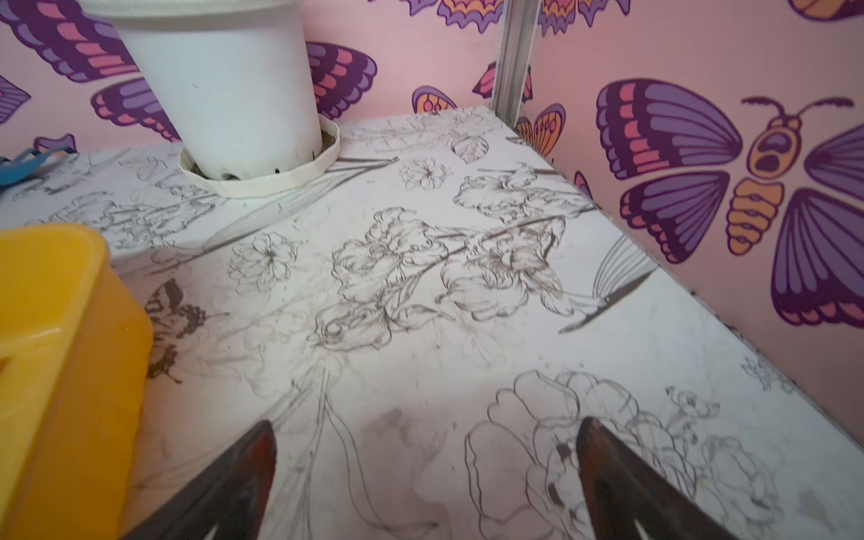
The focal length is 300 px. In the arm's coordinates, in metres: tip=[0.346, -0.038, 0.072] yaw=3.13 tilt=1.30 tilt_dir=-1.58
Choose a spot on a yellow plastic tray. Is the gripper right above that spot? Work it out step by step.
Yellow plastic tray: at (76, 330)
Where the gripper would land: (428, 498)
Gap right in the picture ≈ -0.137 m
Gap up in the picture ≈ 0.034 m
Picture right, in the arm's axes = (cos(yaw), sin(yaw)) = (cos(3.13), sin(3.13)) = (-1.000, 0.012)
Picture up, in the arm's axes = (-sin(yaw), cos(yaw)) = (-0.012, -1.000)
Move = gap right × picture right + gap up × picture up = -0.137 × (-1.000, 0.012) + 0.034 × (-0.012, -1.000) = (0.137, -0.036) m
Goal = tip + move = (0.346, -0.038) + (0.137, -0.036) = (0.483, -0.074) m
Distance to move = √(0.137² + (-0.036)²) = 0.142 m
Lined up (within 0.02 m)? 0.142 ≥ 0.02, so no
